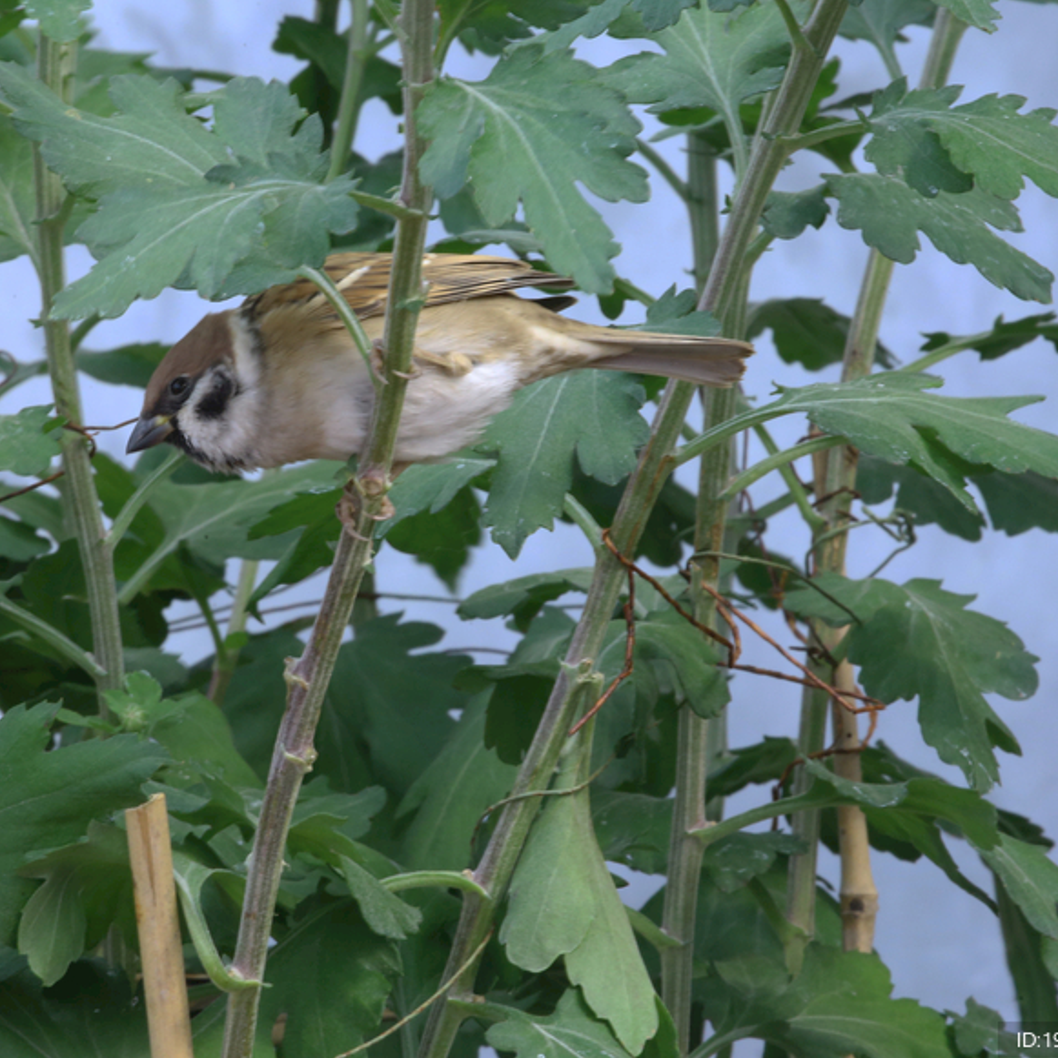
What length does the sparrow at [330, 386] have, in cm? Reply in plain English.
A ruler laid along the sparrow at [330, 386] would read about 13.8 cm.
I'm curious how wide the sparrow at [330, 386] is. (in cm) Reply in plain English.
The true width of the sparrow at [330, 386] is 4.9 cm.
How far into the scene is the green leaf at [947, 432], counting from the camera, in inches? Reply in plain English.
The green leaf at [947, 432] is at a depth of 20.5 in.
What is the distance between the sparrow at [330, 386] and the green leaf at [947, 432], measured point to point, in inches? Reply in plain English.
The Euclidean distance from the sparrow at [330, 386] to the green leaf at [947, 432] measures 5.7 in.
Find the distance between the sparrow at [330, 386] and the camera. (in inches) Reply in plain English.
The sparrow at [330, 386] is at a depth of 19.8 in.
